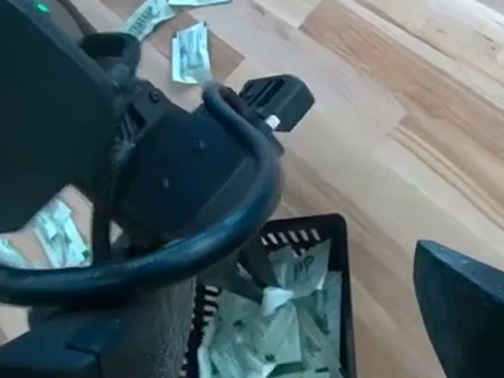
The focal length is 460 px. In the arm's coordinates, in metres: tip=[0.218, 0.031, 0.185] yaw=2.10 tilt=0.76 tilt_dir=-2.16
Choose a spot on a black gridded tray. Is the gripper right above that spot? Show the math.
Black gridded tray: pixel (302, 232)
Where the gripper would land: (411, 299)
Offset right in the picture: about -0.054 m
Offset up in the picture: about 0.037 m
Picture right, in the arm's axes = (cos(yaw), sin(yaw)) = (cos(2.10), sin(2.10)) = (-0.505, 0.863)
Picture up, in the arm's axes = (-sin(yaw), cos(yaw)) = (-0.863, -0.505)
Move = offset right * picture right + offset up * picture up = -0.054 * (-0.505, 0.863) + 0.037 * (-0.863, -0.505) = (-0.005, -0.065) m
Target = tip + move = (0.218, 0.031) + (-0.005, -0.065) = (0.213, -0.034) m
Distance to move = sqrt((-0.005)^2 + (-0.065)^2) = 0.065 m
Lined up (within 0.02 m)? 0.065 >= 0.02, so no
